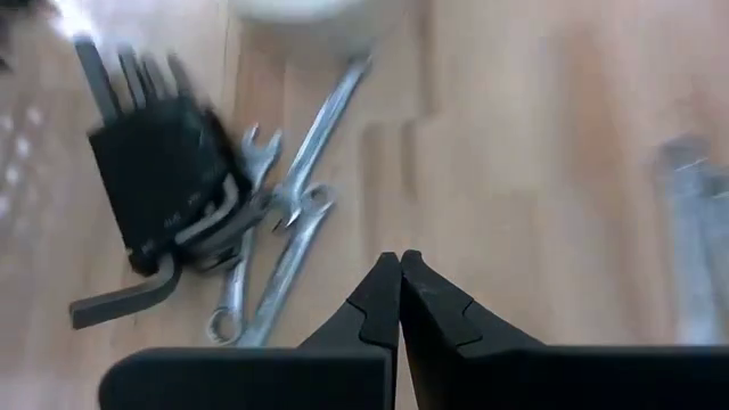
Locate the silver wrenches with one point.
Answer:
[294,247]

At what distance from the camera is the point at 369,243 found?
0.18 metres

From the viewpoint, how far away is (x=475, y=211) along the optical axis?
0.18 metres

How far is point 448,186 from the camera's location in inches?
7.26

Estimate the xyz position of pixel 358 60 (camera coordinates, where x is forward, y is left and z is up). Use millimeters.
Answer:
(210, 5, 84)

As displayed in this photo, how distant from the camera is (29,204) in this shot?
0.21m

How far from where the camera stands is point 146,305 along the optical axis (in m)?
0.16

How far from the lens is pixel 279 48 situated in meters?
0.21

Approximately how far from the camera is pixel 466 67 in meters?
0.20

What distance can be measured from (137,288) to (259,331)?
0.06 m

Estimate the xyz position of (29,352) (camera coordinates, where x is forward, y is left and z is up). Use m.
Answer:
(0.190, 0.176, -0.075)

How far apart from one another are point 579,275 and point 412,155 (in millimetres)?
96

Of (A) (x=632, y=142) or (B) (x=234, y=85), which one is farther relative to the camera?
(B) (x=234, y=85)

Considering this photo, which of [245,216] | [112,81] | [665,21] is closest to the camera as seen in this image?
[245,216]

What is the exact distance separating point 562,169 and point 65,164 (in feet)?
0.91

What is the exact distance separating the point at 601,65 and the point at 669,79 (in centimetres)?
3.2

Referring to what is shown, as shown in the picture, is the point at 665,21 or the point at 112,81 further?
the point at 112,81

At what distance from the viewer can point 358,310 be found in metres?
0.07
